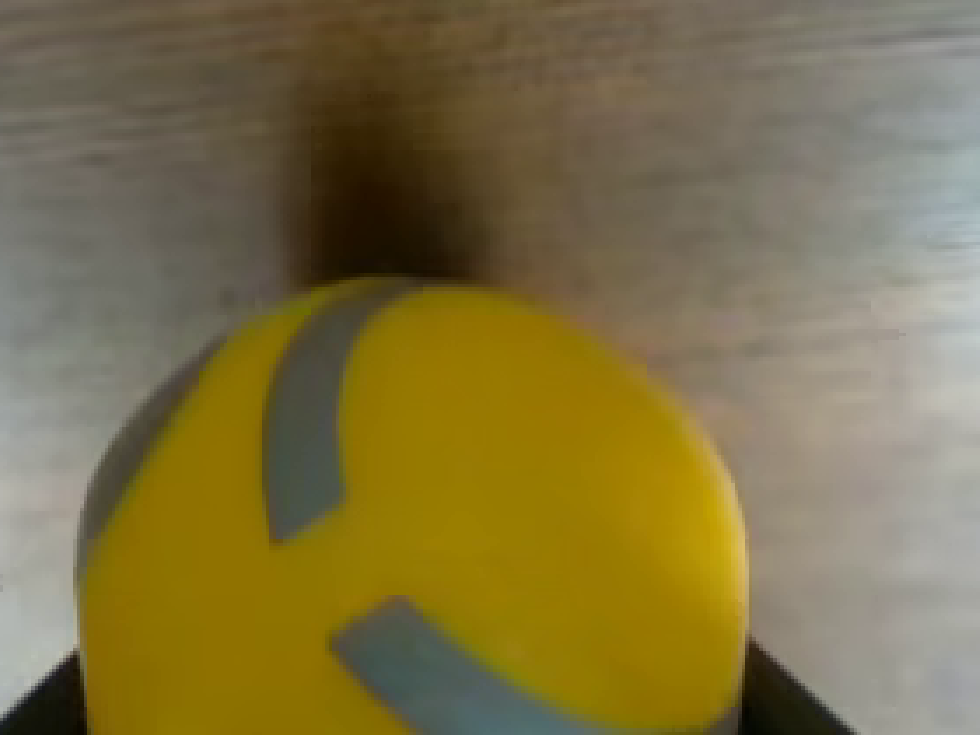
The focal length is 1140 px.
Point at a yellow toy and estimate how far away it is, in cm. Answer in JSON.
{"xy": [418, 575], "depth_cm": 7.2}
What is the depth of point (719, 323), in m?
0.122
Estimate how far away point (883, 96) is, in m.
0.108
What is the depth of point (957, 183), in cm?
11.3
